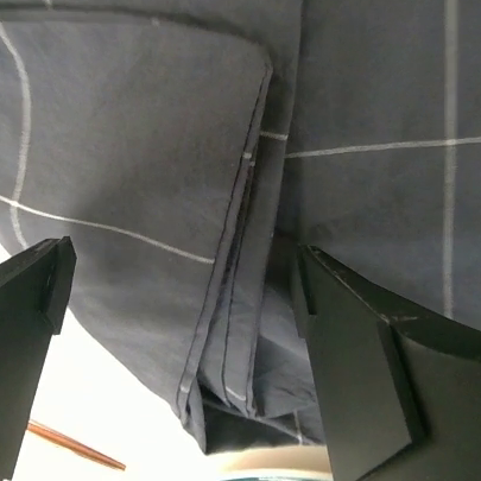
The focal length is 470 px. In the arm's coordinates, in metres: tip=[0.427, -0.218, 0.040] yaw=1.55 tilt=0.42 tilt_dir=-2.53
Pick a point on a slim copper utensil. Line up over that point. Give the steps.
Slim copper utensil: pixel (39, 430)
Going straight down, the gripper lands at: (182, 244)
Error right in the picture ≈ -0.110 m
Error up in the picture ≈ -0.196 m
Picture right, in the arm's axes = (cos(yaw), sin(yaw)) = (cos(1.55), sin(1.55)) = (0.021, 1.000)
Picture up, in the arm's axes = (-sin(yaw), cos(yaw)) = (-1.000, 0.021)
Move = error right × picture right + error up × picture up = -0.110 × (0.021, 1.000) + (-0.196) × (-1.000, 0.021) = (0.194, -0.114) m
New position = tip + move = (0.427, -0.218) + (0.194, -0.114) = (0.621, -0.332) m
Length of the move = √(0.194² + (-0.114)²) = 0.225 m
Lined up before moving (within 0.02 m)? 0.225 ≥ 0.02, so no
